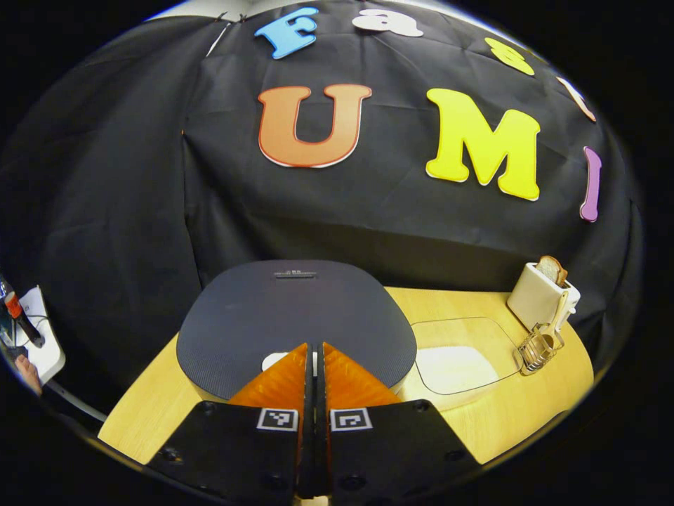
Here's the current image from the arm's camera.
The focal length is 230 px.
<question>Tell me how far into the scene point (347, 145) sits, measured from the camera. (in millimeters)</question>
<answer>482 mm</answer>
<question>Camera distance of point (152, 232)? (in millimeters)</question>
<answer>523 mm</answer>
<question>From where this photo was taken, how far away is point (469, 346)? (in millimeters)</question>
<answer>365 mm</answer>
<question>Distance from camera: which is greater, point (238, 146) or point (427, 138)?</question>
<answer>point (238, 146)</answer>
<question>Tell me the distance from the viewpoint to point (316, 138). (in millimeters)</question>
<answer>489 mm</answer>
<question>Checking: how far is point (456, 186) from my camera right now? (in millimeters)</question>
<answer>464 mm</answer>
